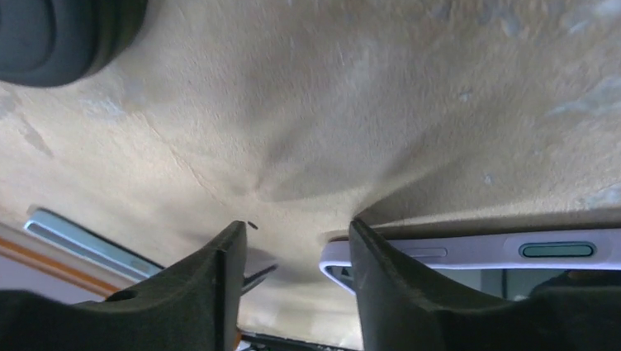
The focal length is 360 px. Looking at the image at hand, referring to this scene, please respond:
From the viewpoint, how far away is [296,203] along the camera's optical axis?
0.496 ft

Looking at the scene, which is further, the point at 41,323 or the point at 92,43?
the point at 92,43

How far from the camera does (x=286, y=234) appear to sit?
18.2cm

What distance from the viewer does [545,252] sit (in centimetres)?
11.5

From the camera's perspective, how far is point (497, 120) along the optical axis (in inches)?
3.39

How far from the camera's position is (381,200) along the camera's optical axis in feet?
0.426

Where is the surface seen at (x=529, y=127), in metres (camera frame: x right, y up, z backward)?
(0.051, 0.011, -0.085)

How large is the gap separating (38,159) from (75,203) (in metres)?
0.060

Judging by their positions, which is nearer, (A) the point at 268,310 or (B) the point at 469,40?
(B) the point at 469,40

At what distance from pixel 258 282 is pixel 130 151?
11.2 cm

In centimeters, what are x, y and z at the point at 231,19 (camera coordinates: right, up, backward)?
(-1.8, 3.6, -8.4)

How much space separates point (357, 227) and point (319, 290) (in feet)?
0.431

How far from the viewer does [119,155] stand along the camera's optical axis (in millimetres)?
163

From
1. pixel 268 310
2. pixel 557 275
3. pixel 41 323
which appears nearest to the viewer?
pixel 41 323

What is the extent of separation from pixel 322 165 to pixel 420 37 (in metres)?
0.057

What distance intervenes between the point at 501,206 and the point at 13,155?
0.826 feet

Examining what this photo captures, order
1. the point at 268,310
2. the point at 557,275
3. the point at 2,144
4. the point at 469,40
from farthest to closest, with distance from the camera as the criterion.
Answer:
1. the point at 268,310
2. the point at 2,144
3. the point at 557,275
4. the point at 469,40

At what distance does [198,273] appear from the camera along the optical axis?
0.087 m

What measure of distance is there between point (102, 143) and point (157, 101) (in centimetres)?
5.7

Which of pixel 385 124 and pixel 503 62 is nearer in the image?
pixel 503 62

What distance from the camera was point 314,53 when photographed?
0.085 metres

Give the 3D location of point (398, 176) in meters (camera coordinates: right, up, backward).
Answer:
(0.028, 0.000, -0.116)

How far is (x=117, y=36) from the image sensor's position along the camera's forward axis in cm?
8.7
